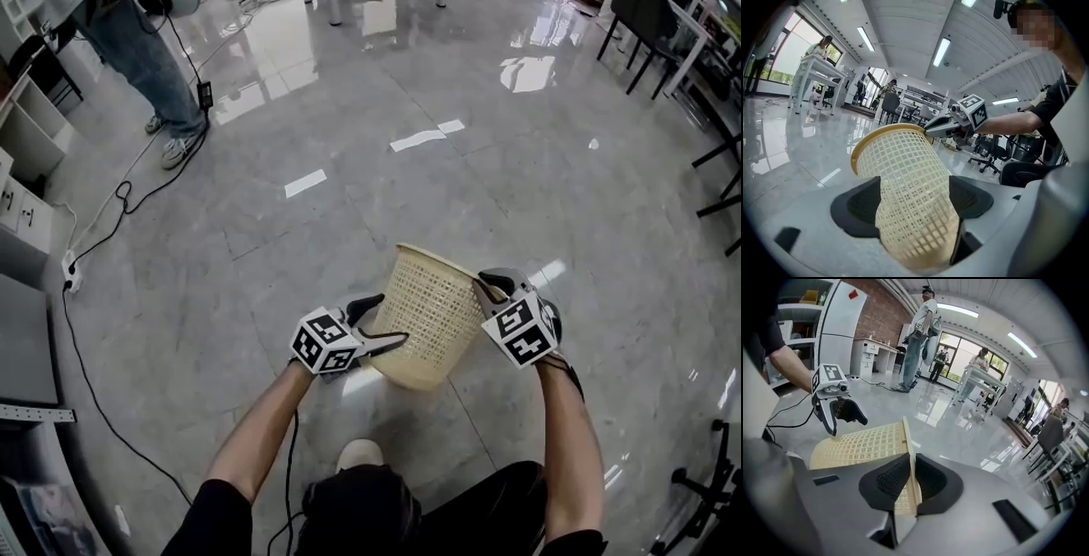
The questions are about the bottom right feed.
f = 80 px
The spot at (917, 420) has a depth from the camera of 714 millimeters.
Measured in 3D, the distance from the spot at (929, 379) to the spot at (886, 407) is 3567 millimeters.
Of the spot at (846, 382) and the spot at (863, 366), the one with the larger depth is the spot at (863, 366).
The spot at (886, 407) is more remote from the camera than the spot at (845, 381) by 543 millimeters.
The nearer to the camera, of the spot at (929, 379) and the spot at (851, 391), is the spot at (851, 391).
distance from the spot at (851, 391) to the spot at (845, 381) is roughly 814 millimeters
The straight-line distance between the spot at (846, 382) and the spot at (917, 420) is 588 millimeters.
